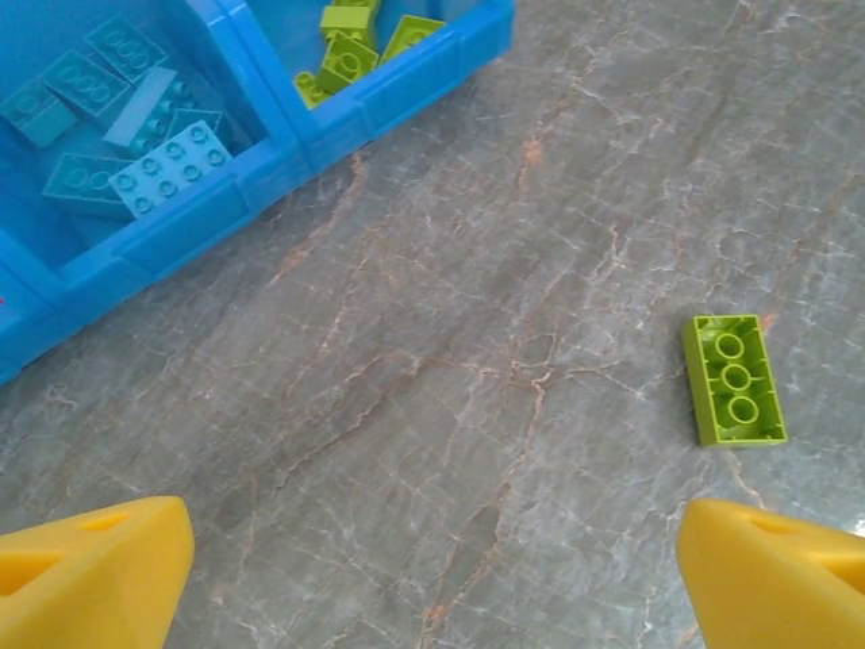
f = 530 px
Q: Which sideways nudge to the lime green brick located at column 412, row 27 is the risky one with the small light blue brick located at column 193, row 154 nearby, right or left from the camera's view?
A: Left.
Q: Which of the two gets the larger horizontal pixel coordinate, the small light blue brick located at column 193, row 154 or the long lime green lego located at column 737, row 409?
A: The long lime green lego.
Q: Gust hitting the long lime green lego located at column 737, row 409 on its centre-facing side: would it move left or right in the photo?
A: Right.
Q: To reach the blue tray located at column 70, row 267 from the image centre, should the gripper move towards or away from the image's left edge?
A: Towards.
